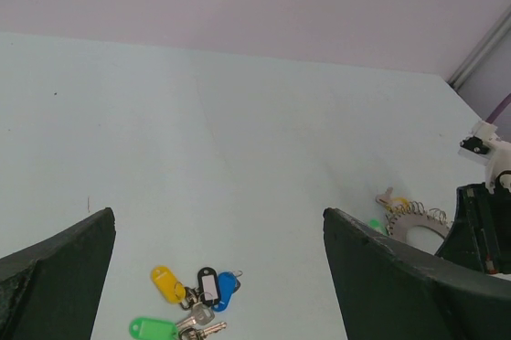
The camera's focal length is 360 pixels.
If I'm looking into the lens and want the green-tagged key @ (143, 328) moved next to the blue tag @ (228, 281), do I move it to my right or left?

left

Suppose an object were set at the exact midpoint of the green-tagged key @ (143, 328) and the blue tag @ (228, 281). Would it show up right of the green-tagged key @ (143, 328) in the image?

yes

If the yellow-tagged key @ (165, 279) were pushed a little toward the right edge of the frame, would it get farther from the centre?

no

